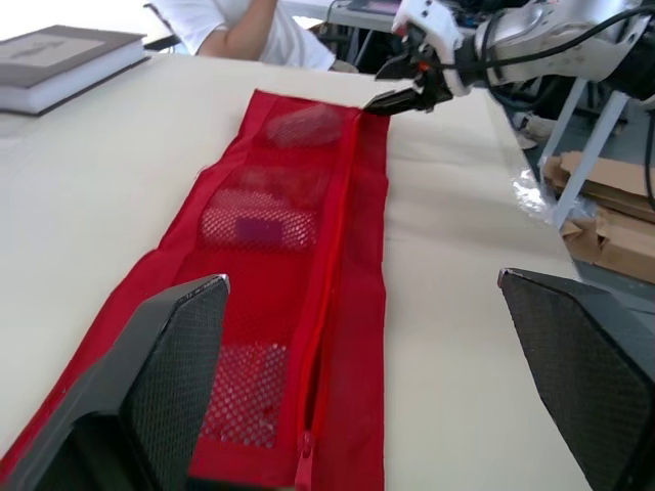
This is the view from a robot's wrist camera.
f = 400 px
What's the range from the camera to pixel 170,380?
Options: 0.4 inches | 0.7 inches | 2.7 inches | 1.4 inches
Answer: 2.7 inches
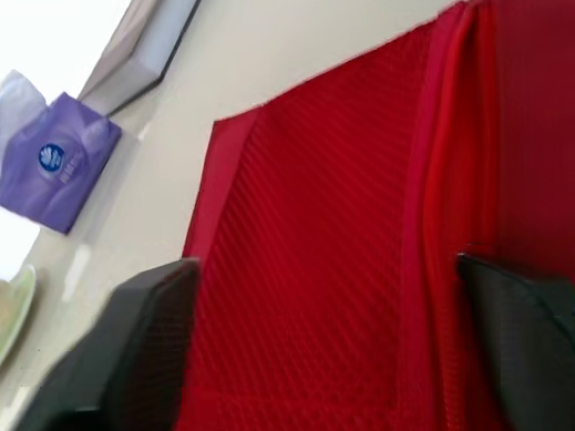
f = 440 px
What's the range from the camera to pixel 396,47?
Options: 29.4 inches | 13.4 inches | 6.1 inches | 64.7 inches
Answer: 6.1 inches
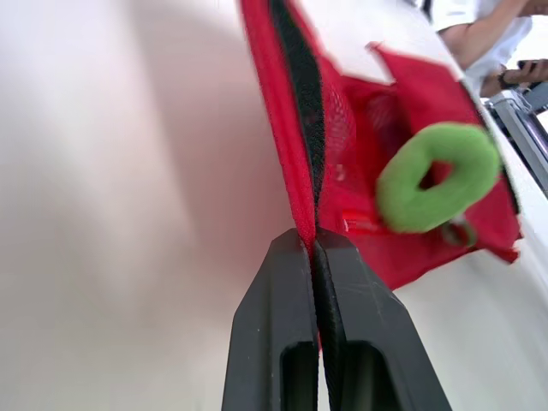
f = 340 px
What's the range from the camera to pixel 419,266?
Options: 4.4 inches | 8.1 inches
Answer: 8.1 inches
